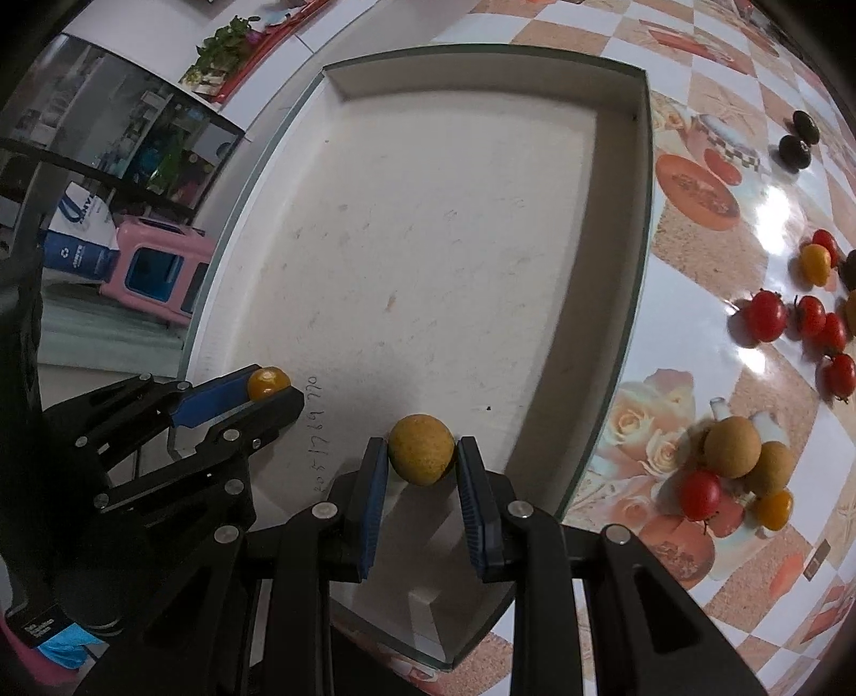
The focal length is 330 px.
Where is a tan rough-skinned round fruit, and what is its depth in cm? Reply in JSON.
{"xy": [420, 448], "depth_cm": 11.1}
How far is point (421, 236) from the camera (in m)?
0.14
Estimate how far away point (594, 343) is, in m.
0.12
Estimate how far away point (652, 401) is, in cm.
10.8
